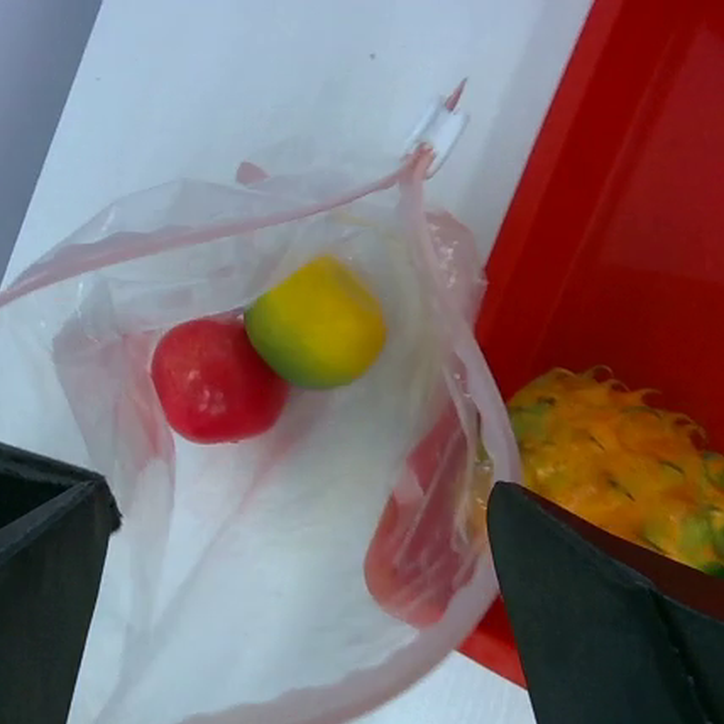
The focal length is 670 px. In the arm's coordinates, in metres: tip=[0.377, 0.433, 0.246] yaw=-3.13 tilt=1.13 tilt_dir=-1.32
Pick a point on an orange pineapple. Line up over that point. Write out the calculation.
Orange pineapple: pixel (619, 467)
Spot straight below the gripper: (458, 518)
Error right in the picture ≈ 0.061 m
Error up in the picture ≈ 0.015 m
Picture right, in the arm's axes = (cos(yaw), sin(yaw)) = (cos(-3.13), sin(-3.13)) = (-1.000, -0.012)
Picture up, in the arm's axes = (-sin(yaw), cos(yaw)) = (0.012, -1.000)
Move = error right × picture right + error up × picture up = 0.061 × (-1.000, -0.012) + 0.015 × (0.012, -1.000) = (-0.061, -0.016) m
Goal = tip + move = (0.377, 0.433) + (-0.061, -0.016) = (0.316, 0.417) m
Length of the move = √((-0.061)² + (-0.016)²) = 0.063 m
Already lined up (within 0.02 m)? 0.063 ≥ 0.02, so no
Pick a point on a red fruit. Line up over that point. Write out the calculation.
Red fruit: pixel (213, 383)
Spot straight below the gripper: (458, 518)
Error right in the picture ≈ -0.131 m
Error up in the picture ≈ 0.076 m
Picture right, in the arm's axes = (cos(yaw), sin(yaw)) = (cos(-3.13), sin(-3.13)) = (-1.000, -0.012)
Picture up, in the arm's axes = (-sin(yaw), cos(yaw)) = (0.012, -1.000)
Move = error right × picture right + error up × picture up = -0.131 × (-1.000, -0.012) + 0.076 × (0.012, -1.000) = (0.132, -0.074) m
Goal = tip + move = (0.377, 0.433) + (0.132, -0.074) = (0.509, 0.359) m
Length of the move = √(0.132² + (-0.074)²) = 0.151 m
Already lined up (within 0.02 m)? 0.151 ≥ 0.02, so no
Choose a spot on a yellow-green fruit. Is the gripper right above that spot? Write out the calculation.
Yellow-green fruit: pixel (318, 322)
Spot straight below the gripper: (458, 518)
Error right in the picture ≈ -0.068 m
Error up in the picture ≈ 0.099 m
Picture right, in the arm's axes = (cos(yaw), sin(yaw)) = (cos(-3.13), sin(-3.13)) = (-1.000, -0.012)
Picture up, in the arm's axes = (-sin(yaw), cos(yaw)) = (0.012, -1.000)
Move = error right × picture right + error up × picture up = -0.068 × (-1.000, -0.012) + 0.099 × (0.012, -1.000) = (0.069, -0.098) m
Goal = tip + move = (0.377, 0.433) + (0.069, -0.098) = (0.446, 0.335) m
Length of the move = √(0.069² + (-0.098)²) = 0.120 m
Lined up (within 0.02 m)? 0.120 ≥ 0.02, so no
